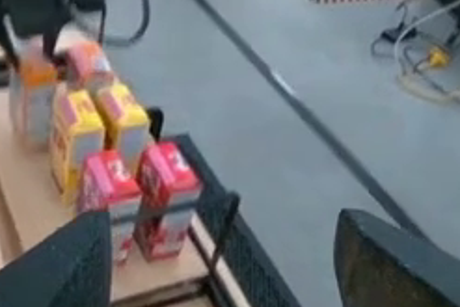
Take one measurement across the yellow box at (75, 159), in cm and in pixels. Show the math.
True span ≈ 14.1 cm
Endpoints: (72, 202), (82, 92)
Span in the image = √((82 − 72)² + (202 − 92)²) = 110 px
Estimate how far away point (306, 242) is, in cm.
203.6
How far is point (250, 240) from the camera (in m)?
1.198
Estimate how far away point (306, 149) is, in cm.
243.4
